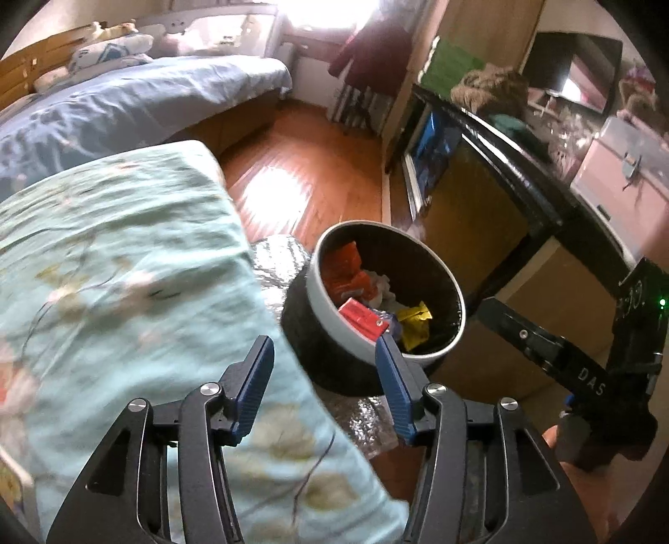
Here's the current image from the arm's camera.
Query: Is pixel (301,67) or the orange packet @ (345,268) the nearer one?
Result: orange packet @ (345,268)
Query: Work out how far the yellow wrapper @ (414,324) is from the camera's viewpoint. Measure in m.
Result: 0.318
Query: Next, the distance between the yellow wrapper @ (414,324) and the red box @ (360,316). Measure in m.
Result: 0.117
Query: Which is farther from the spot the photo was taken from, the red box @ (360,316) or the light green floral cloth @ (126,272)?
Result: red box
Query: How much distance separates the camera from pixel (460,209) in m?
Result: 0.430
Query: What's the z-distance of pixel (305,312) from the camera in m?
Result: 0.269
